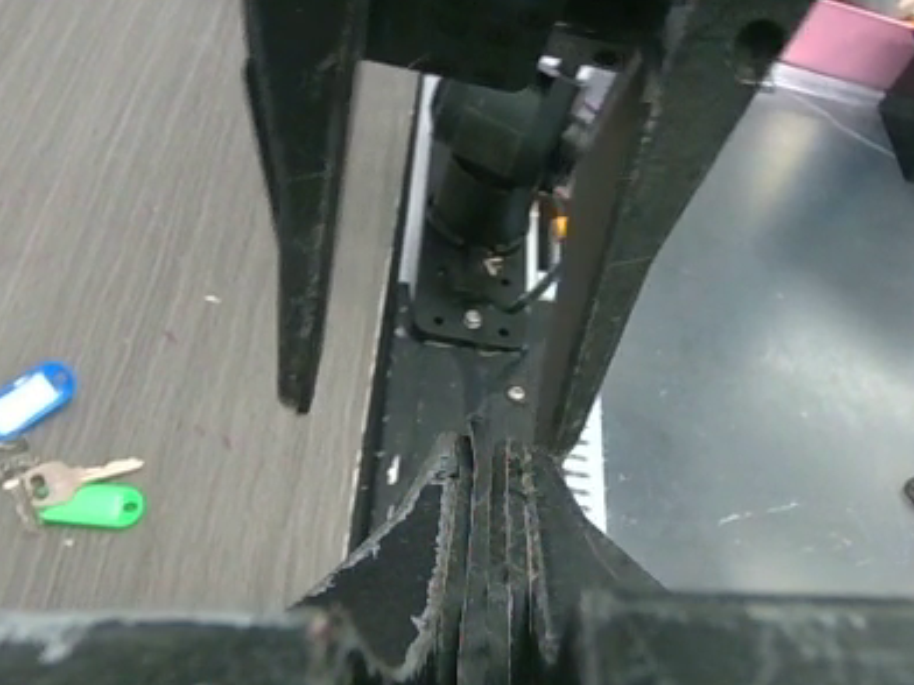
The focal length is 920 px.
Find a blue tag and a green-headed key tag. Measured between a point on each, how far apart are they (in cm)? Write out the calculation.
Blue tag: at (47, 385), depth ≈ 44.7 cm
Green-headed key tag: at (99, 506), depth ≈ 42.9 cm
Difference in the image plane ≈ 6.5 cm
Depth difference = 44.7 - 42.9 = 1.8 cm
Total distance = √(difference in the image plane² + depth difference²) = √(6.5² + 1.8²) = 6.7 cm
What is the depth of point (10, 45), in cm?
58.9
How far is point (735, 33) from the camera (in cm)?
13.6
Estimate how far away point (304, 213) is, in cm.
14.6
